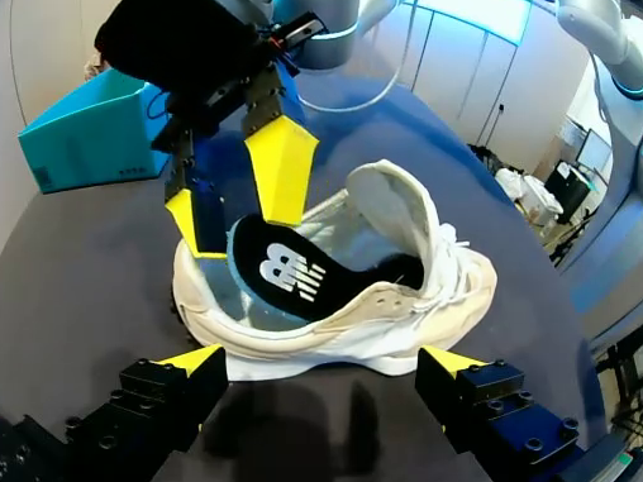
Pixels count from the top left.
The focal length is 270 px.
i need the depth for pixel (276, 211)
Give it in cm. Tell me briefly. The camera is separated from pixel (276, 211) by 10.4 centimeters.
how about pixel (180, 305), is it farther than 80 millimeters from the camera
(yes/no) Yes
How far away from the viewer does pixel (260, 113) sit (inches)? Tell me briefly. The depth of pixel (260, 113) is 4.3 inches.
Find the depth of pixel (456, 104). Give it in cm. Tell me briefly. Along the camera's viewing axis, pixel (456, 104) is 187.1 centimeters out.
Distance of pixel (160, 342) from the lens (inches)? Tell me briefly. From the viewpoint of this photo, pixel (160, 342) is 7.8 inches away.
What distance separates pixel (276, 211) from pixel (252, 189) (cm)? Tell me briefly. The actual distance between pixel (276, 211) and pixel (252, 189) is close to 26.2 centimeters.
